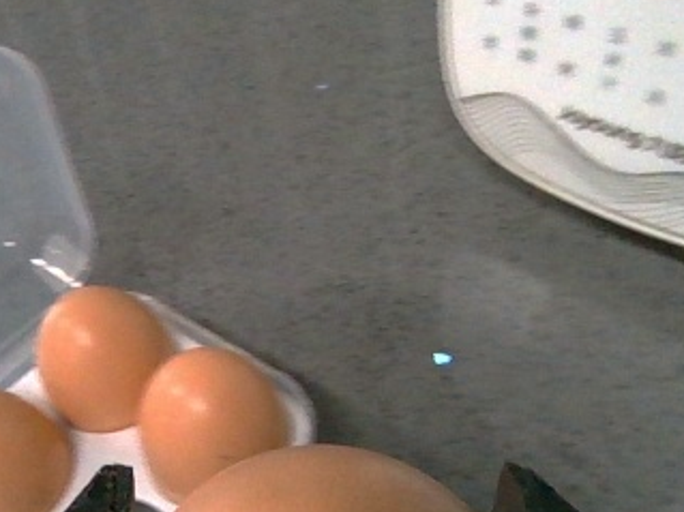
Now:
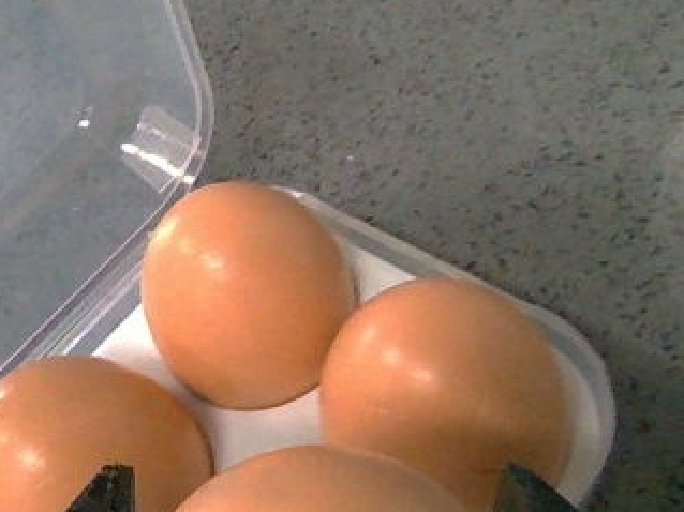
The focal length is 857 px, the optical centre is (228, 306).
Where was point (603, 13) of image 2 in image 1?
[382, 190]
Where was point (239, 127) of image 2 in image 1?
[125, 252]
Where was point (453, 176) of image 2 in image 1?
[267, 295]
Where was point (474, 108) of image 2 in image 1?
[288, 249]
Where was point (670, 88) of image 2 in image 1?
[414, 244]
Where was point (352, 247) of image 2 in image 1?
[175, 332]
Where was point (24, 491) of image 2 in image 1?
out of view
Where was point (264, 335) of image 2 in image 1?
[110, 381]
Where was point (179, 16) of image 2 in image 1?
[72, 182]
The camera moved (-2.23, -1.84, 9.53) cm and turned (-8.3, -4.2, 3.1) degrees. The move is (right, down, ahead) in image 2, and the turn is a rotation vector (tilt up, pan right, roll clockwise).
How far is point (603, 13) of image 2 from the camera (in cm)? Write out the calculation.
Same point in image 1: (382, 190)
Lens distortion: small
Without the rotation = (382, 190) rotated by (8.3, 4.2, -3.1) degrees = (444, 47)
Disparity in x = 444 - 603 = -159 px
Pixels from centre = 444 - 228 = 216 px
Depth = (focal length · move right - pixels from centre · move ahead) / disparity = (857 · (-2.23) - 216 · 9.53) / (-159) = (-1911.11 - 2058.48) / (-159) = -3969.59 / (-159) = 25.0 cm
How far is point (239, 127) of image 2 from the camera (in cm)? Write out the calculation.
Same point in image 1: (125, 252)
Lens distortion: small
Without the rotation = (125, 252) rotated by (8.3, 4.2, -3.1) degrees = (181, 130)
Disparity in x = 181 - 239 = -58 px
Pixels from centre = 181 - 228 = -47 px
Depth = (focal length · move right - pixels from centre · move ahead) / disparity = (857 · (-2.23) - (-47) · 9.53) / (-58) = (-1911.11 - (-447.91)) / (-58) = -1463.2 / (-58) = 25.2 cm
